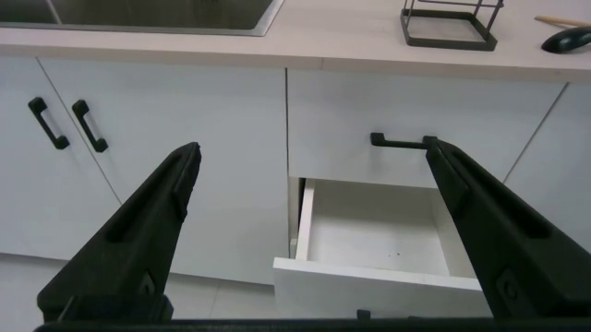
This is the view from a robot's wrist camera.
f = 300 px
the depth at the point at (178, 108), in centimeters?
The depth is 48.0cm.

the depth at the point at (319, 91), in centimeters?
The depth is 43.2cm.

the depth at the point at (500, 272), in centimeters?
The depth is 8.7cm.

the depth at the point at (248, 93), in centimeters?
The depth is 44.8cm.

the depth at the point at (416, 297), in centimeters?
The depth is 43.5cm.

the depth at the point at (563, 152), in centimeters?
The depth is 45.5cm.

